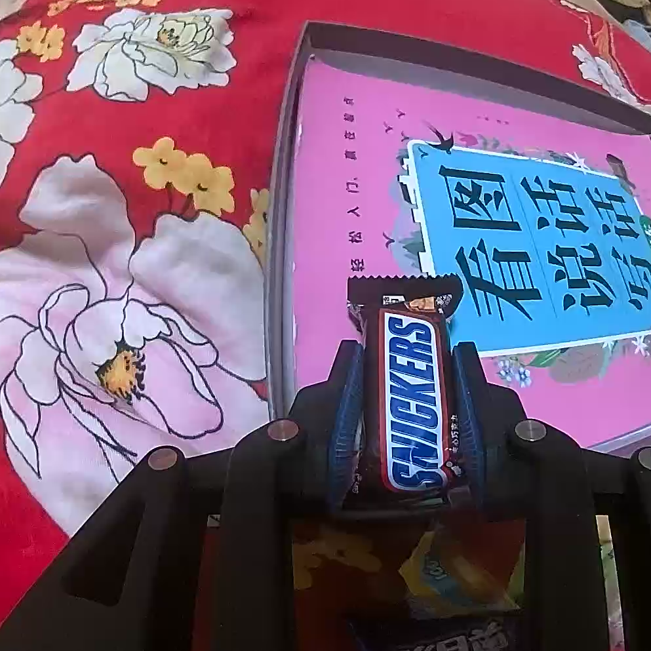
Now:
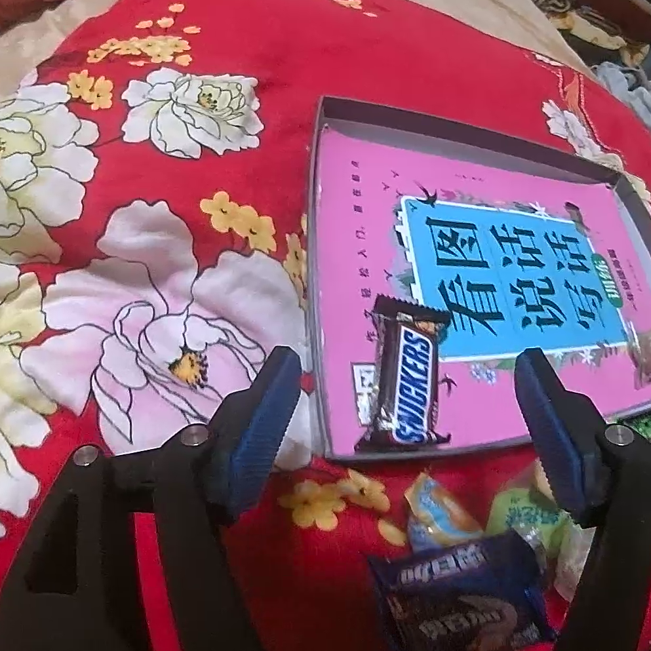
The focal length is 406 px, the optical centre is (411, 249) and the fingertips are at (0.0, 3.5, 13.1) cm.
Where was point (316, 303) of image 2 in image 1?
[287, 280]
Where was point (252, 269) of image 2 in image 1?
[199, 237]
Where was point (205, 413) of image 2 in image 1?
[123, 438]
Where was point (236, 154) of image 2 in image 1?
[193, 92]
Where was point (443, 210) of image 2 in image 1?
[462, 158]
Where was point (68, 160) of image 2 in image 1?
[3, 120]
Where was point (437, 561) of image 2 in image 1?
[444, 643]
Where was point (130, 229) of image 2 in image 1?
[56, 194]
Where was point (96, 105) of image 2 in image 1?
[45, 56]
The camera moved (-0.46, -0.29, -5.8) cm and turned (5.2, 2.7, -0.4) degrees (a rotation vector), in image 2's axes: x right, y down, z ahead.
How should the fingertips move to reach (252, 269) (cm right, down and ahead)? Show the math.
Same point in image 1: (199, 237)
Lens distortion: too large to triangulate
Depth by eye ≈ 17.8 cm
Right of the camera ≈ -7.4 cm
Down from the camera ≈ 0.9 cm
From the fingertips = (right, down, depth) - fingertips = (-7.4, 0.9, 17.8) - (0.0, 3.5, 13.1) = (-7.4, -2.6, 4.7) cm
Would the fingertips close on that exact spot? no
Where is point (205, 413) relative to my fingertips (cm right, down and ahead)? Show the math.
Same point in image 1: (123, 438)
Lens distortion: too large to triangulate
Depth by eye ≈ 13.2 cm
Right of the camera ≈ -7.9 cm
Down from the camera ≈ 6.3 cm
From the fingertips = (right, down, depth) - fingertips = (-7.9, 6.3, 13.2) - (0.0, 3.5, 13.1) = (-7.9, 2.8, 0.1) cm
Would the fingertips close on that exact spot? no
